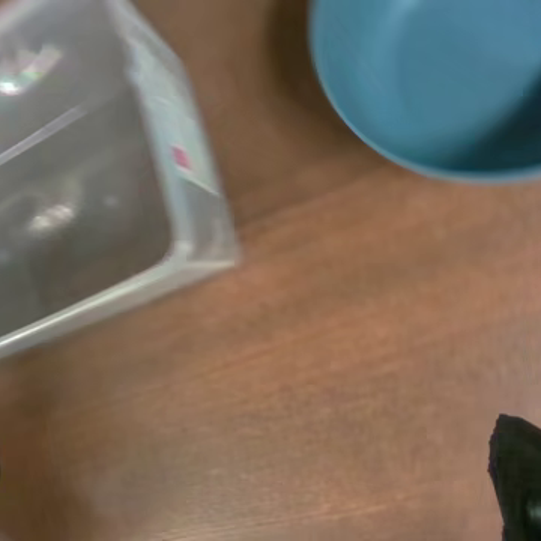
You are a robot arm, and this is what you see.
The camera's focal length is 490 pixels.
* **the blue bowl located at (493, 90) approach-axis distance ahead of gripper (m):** 0.21
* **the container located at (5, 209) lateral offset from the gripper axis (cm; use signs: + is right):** -19
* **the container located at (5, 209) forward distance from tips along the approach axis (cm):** 32
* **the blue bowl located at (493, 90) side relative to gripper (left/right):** right
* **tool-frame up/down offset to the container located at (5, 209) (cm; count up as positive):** -5
